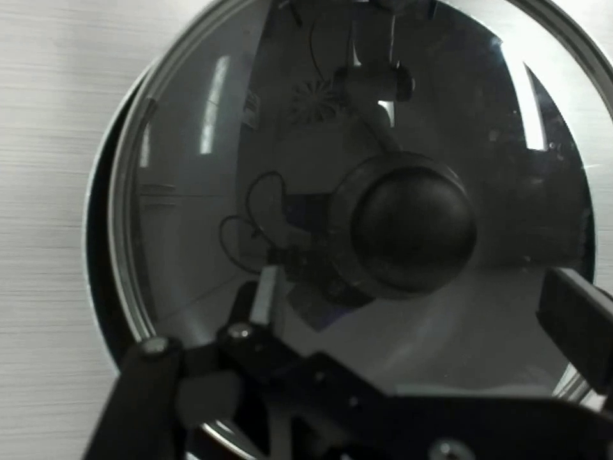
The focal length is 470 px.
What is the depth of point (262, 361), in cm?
10.5
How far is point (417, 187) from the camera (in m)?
0.178
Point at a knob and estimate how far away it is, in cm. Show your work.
Pixel: (414, 230)
Edges: (372, 273), (456, 188)
Size in pixels = √((456 - 372)² + (273 - 188)²) = 120 px
Real size ≈ 4.6 cm
Distance from the camera = focal length × real size / size in pixels = 470 × 4.6 / 120 = 18.0 cm
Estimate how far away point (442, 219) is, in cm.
17.9
